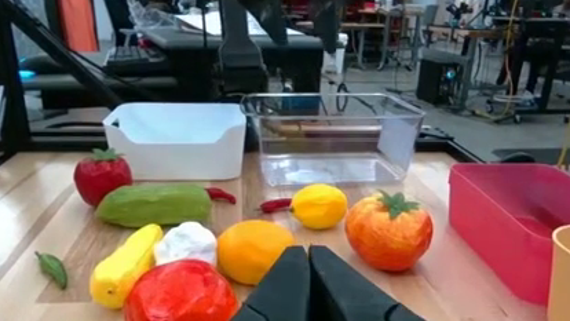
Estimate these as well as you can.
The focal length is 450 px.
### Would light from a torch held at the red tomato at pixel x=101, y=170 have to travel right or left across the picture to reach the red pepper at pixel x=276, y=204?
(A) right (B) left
(A) right

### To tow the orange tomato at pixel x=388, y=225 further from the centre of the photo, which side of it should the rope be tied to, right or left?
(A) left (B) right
(B) right

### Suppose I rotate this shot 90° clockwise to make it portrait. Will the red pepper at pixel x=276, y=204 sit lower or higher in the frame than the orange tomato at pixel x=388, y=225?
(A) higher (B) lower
(A) higher

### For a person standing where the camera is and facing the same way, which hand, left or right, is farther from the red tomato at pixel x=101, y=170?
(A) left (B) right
(B) right

